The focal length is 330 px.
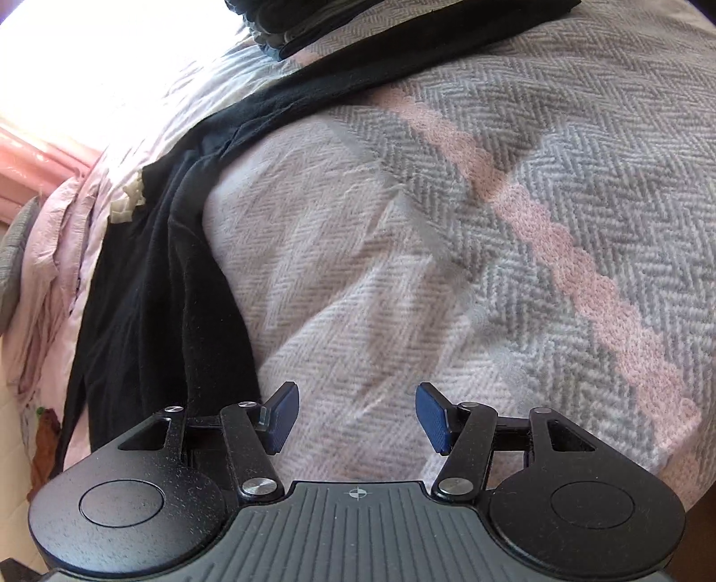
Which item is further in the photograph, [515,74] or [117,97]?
[117,97]

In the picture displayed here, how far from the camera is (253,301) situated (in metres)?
0.221

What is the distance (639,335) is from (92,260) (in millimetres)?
916

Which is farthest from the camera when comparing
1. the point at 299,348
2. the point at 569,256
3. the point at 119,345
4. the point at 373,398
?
the point at 119,345

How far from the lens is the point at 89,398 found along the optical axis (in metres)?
0.382

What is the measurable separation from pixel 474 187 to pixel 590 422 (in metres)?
0.134

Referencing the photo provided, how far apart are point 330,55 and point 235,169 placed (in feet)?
0.505

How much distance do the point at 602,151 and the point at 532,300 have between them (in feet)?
0.329

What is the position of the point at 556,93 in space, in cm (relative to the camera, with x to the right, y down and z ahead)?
(13.0, -13.9, 15.5)

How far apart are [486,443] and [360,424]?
98 mm

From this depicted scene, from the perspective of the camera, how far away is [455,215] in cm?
17.2

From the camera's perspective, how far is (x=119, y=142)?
0.824m

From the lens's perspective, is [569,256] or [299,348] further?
[299,348]

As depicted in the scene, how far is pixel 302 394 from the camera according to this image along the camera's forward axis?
0.184 m

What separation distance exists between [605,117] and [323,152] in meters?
0.200

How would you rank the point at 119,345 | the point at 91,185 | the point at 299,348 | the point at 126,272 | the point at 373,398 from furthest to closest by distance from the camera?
the point at 91,185 > the point at 126,272 > the point at 119,345 > the point at 299,348 > the point at 373,398

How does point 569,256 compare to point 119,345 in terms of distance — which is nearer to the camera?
point 569,256

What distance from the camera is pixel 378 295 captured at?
180mm

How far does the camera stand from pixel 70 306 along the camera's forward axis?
23.81 inches

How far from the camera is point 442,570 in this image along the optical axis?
3.7 cm

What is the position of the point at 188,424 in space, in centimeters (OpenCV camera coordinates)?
(-4.8, 3.3, 8.2)

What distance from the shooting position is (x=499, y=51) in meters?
0.186

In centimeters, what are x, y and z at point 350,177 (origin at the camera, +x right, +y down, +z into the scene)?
(-0.4, -8.7, 21.1)
